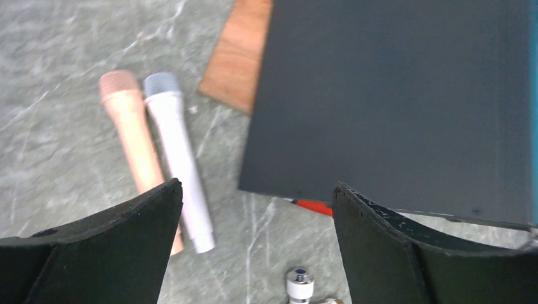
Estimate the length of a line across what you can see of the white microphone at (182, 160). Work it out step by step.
Actual size ≈ 23.0 cm
Opposite edges: (155, 73), (210, 249)
Apparent size = √((210 - 155)² + (249 - 73)²) = 184 px
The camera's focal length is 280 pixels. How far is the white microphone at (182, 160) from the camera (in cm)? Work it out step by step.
Distance = focal length × actual size / apparent size = 280 × 23.0 / 184 = 35.0 cm
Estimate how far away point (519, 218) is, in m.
0.176
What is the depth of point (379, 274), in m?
0.087
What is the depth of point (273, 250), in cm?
40.0
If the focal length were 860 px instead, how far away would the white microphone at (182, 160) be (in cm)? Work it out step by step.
Distance = focal length × actual size / apparent size = 860 × 23.0 / 184 = 107.5 cm
